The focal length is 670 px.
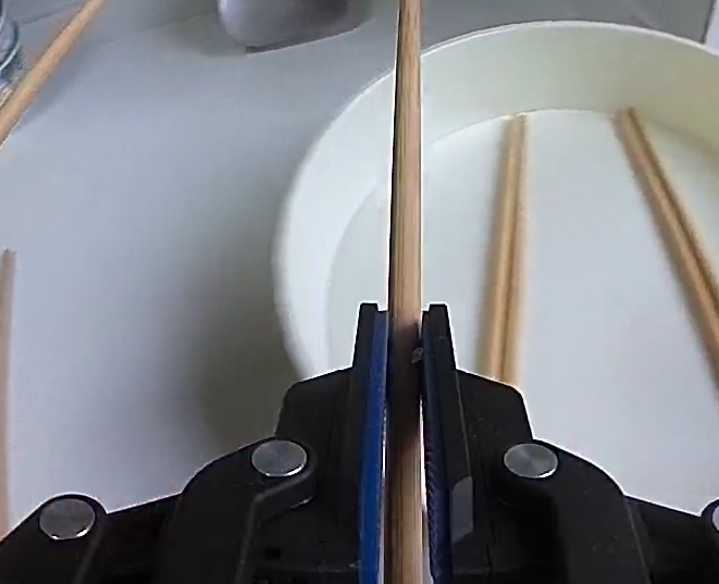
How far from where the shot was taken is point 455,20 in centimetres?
48.7

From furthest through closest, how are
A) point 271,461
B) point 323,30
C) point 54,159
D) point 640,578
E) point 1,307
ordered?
1. point 323,30
2. point 54,159
3. point 1,307
4. point 271,461
5. point 640,578

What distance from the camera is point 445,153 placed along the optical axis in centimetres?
36.8

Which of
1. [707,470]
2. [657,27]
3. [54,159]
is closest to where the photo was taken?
[707,470]

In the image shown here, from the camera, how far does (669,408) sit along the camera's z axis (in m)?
0.270

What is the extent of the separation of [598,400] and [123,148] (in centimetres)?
34.2

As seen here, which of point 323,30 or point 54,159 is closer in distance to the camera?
point 54,159

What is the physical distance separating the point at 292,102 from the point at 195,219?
0.375 ft

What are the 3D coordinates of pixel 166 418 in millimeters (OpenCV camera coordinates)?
(-95, 65, 321)

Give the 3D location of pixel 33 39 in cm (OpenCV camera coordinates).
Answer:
(-28.1, -20.1, 48.9)

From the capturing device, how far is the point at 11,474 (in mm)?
306

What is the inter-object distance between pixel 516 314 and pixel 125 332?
0.204m

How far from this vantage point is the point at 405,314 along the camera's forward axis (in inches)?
5.01

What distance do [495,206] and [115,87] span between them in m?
0.313

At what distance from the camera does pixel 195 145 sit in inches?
16.94

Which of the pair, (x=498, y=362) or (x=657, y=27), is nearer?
(x=498, y=362)

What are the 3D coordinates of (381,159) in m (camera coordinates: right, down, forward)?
(0.011, -0.070, 0.352)

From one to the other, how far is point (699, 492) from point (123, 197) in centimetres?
36.4

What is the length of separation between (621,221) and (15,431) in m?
0.338

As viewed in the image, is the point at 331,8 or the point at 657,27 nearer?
the point at 657,27

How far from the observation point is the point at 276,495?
77mm

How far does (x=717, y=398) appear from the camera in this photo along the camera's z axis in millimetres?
268

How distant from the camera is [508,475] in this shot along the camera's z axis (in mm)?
78
